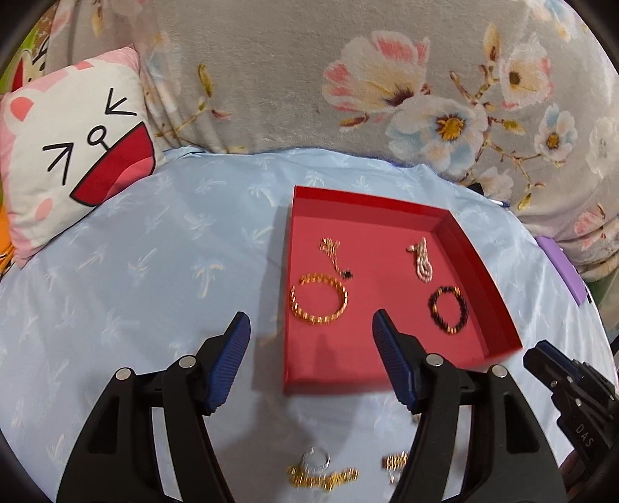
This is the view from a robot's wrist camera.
Please give distance of the point at (397, 435) from the point at (168, 88). Answer in m. No need to be exact. Answer: 0.62 metres
Which has more distance from the camera: the point at (225, 167) or the point at (119, 220)? Answer: the point at (225, 167)
which of the point at (144, 265) and the point at (168, 88) does the camera see from farther away Answer: the point at (168, 88)
From this vantage point, how far off is the point at (397, 435) (m)? No need to be exact. Answer: 0.14 metres
depth from camera for the point at (494, 295)
Answer in m. No need to be exact. Answer: 0.22 metres
is the point at (495, 153) further away than 0.7 metres from cam
(yes/no) Answer: no
Based on this photo, what's the distance between the point at (494, 295) and the point at (225, 167) (m)? No need to be exact. Answer: 0.44 metres
